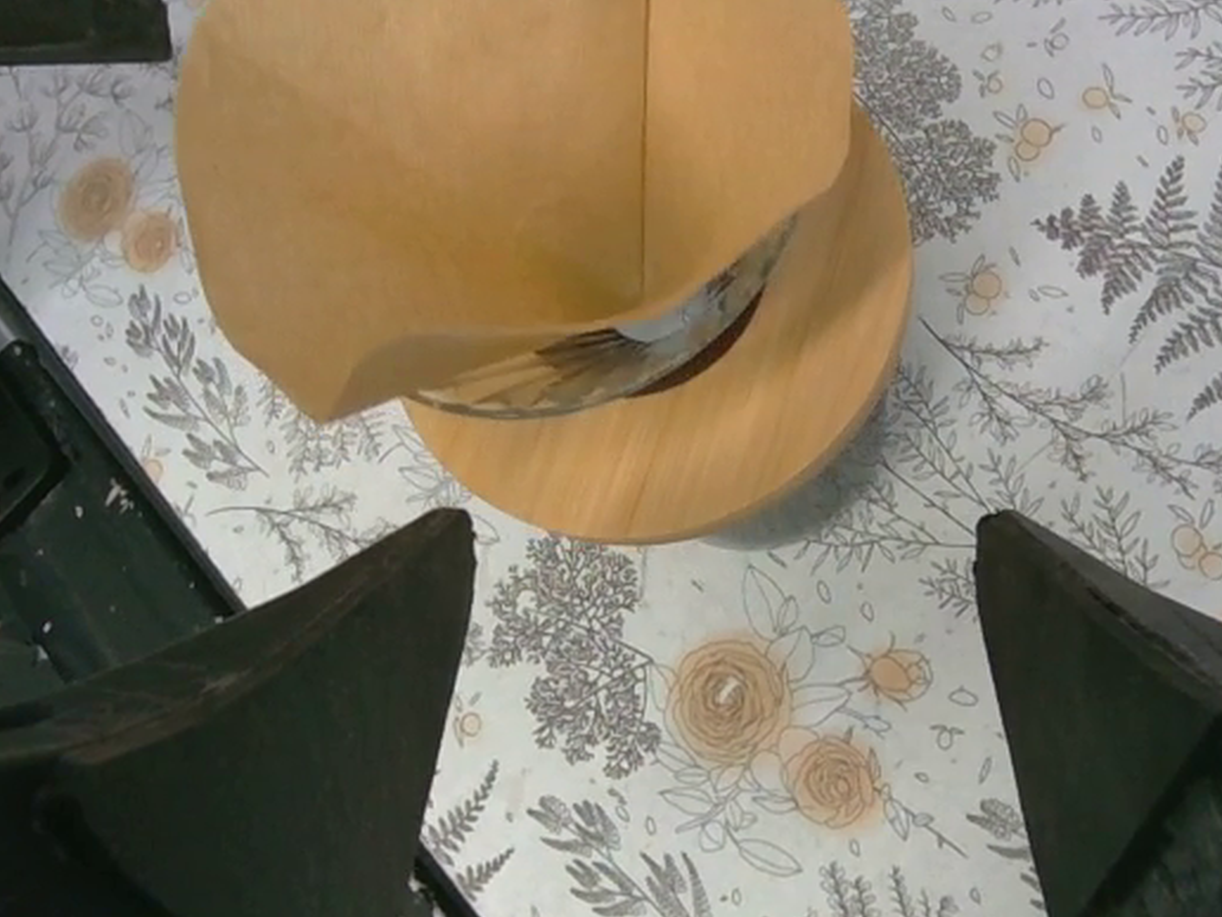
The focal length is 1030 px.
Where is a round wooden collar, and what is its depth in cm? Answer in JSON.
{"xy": [652, 467], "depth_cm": 21.1}
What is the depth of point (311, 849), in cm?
9.3
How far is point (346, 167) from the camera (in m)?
0.182
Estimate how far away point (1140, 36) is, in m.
0.364
